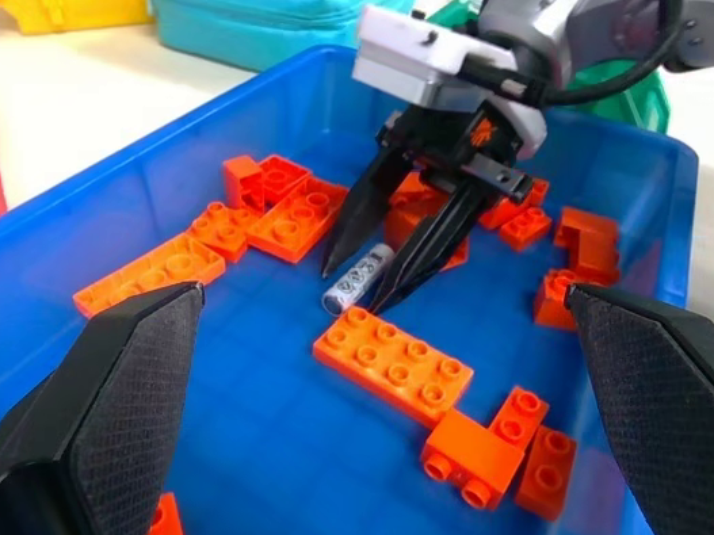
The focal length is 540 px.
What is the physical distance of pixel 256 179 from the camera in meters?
0.281

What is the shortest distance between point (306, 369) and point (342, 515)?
62 millimetres

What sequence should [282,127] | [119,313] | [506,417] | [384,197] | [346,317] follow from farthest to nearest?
[282,127], [384,197], [346,317], [506,417], [119,313]

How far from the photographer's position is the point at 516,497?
0.184 m

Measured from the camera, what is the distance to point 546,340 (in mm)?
245

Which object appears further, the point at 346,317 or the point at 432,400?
the point at 346,317

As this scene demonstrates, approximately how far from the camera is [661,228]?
0.784 feet

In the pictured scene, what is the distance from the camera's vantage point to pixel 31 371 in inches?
8.18

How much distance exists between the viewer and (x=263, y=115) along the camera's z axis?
0.305 m

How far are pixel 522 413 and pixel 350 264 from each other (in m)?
0.110

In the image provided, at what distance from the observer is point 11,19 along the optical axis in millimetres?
515

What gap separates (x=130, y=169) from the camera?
22.9cm

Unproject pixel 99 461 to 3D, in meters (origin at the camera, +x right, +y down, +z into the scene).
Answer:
(-0.030, 0.022, 0.060)

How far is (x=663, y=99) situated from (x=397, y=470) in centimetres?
33.9

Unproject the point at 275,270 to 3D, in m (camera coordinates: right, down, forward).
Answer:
(-0.041, 0.001, 0.265)

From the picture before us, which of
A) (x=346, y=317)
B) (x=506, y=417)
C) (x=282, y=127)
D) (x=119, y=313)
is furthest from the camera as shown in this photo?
(x=282, y=127)

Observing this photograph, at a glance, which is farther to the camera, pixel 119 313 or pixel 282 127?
pixel 282 127

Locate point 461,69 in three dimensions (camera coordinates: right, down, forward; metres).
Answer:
(0.037, -0.071, 0.191)

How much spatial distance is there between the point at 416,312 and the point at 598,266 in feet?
0.313

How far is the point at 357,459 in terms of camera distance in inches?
7.67

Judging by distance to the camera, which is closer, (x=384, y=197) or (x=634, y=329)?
(x=634, y=329)

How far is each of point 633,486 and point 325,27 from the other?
412 mm
